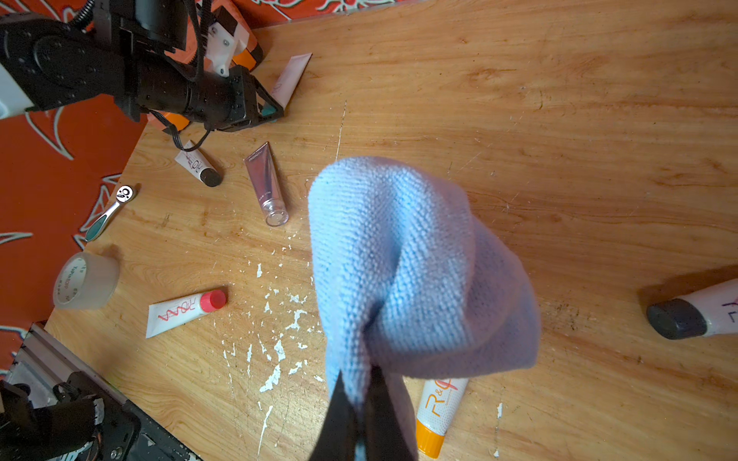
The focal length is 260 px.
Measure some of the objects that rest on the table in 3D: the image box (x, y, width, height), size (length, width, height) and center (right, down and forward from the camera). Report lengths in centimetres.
- white tube red cap: [200, 290, 27, 23]; [2.9, 2.1, 3.0]; [-22.2, 9.7, 37.4] cm
- purple tube clear cap: [261, 199, 28, 28]; [3.5, 3.4, 2.5]; [-14.1, -2.4, 39.0] cm

